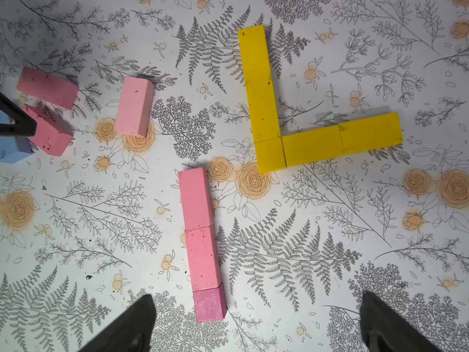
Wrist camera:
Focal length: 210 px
1. How much do the fingers need to go left or right to get in line with the matte pink brick near <210, 299>? Report lengths in inches. Just the number. Positive means left.
+1.9
2. distance gripper fingertips→the pink block near <41, 85>? Report lengths in inches. Just the number.
13.3
